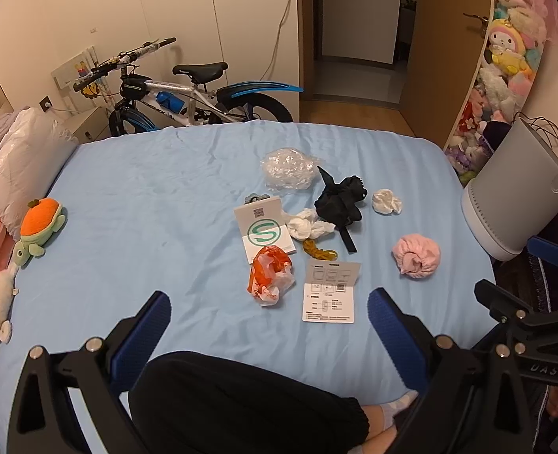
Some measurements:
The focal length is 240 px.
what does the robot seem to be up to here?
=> it looks like it's getting ready to tidy up the items scattered on the sheet.
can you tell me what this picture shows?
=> a robot's view of a bedroom, with crumpled bags, cloths and papers lying on a light blue sheet and a bike parked behind it.
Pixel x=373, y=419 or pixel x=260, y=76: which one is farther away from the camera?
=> Pixel x=260, y=76 is more distant.
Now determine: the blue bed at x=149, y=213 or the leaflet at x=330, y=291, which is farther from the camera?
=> The blue bed is farther.
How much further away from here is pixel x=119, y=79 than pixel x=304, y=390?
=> The gap is 0.806 m.
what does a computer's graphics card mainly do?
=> renders images for the display
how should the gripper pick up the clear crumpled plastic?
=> pinch it gently from above
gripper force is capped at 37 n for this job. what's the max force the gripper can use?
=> 37 n
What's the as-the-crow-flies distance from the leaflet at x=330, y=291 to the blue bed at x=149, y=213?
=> I'd say 0.440 m.
